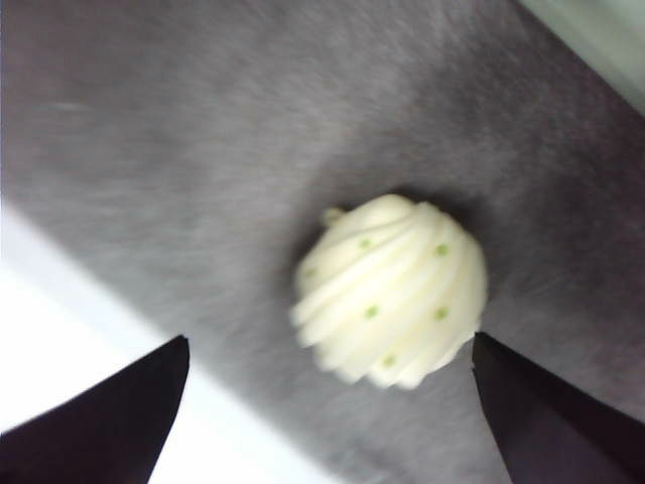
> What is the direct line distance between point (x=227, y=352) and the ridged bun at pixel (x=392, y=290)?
Best guess: 6.8 cm.
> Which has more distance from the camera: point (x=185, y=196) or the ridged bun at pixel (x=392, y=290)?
Point (x=185, y=196) is more distant.
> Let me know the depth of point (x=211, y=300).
Roughly 15.5 cm from the viewpoint.
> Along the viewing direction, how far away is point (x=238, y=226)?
Estimated at 14.9 cm.
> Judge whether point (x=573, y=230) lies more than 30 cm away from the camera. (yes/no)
no
